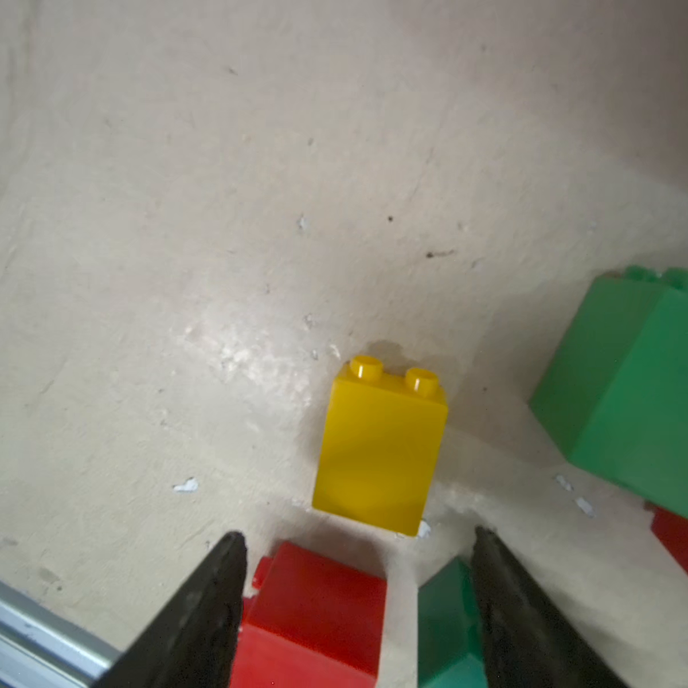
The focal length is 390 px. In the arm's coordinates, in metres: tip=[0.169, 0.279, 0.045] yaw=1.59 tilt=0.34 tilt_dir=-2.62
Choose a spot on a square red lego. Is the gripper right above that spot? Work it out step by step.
Square red lego: pixel (311, 626)
Going straight down, the gripper lands at: (367, 508)
Gap right in the image ≈ -0.015 m
Gap up in the image ≈ -0.032 m
Image right, in the arm's axes = (cos(yaw), sin(yaw)) = (cos(1.59), sin(1.59)) = (-0.019, 1.000)
Image up, in the arm's axes = (-sin(yaw), cos(yaw)) = (-1.000, -0.019)
Move = gap right * image right + gap up * image up = -0.015 * (-0.019, 1.000) + (-0.032) * (-1.000, -0.019) = (0.032, -0.014) m
Target = tip + move = (0.169, 0.279) + (0.032, -0.014) = (0.201, 0.265) m
Length of the move = sqrt(0.032^2 + (-0.014)^2) = 0.035 m
Lined up (within 0.02 m)? 0.035 >= 0.02, so no
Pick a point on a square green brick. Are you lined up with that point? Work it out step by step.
Square green brick: pixel (673, 383)
Going straight down, the gripper lands at: (367, 508)
Gap right in the image ≈ 0.067 m
Gap up in the image ≈ 0.043 m
Image right, in the arm's axes = (cos(yaw), sin(yaw)) = (cos(1.59), sin(1.59)) = (-0.019, 1.000)
Image up, in the arm's axes = (-sin(yaw), cos(yaw)) = (-1.000, -0.019)
Move = gap right * image right + gap up * image up = 0.067 * (-0.019, 1.000) + 0.043 * (-1.000, -0.019) = (-0.044, 0.066) m
Target = tip + move = (0.169, 0.279) + (-0.044, 0.066) = (0.125, 0.345) m
Length of the move = sqrt((-0.044)^2 + 0.066^2) = 0.079 m
Lined up (within 0.02 m)? 0.079 >= 0.02, so no
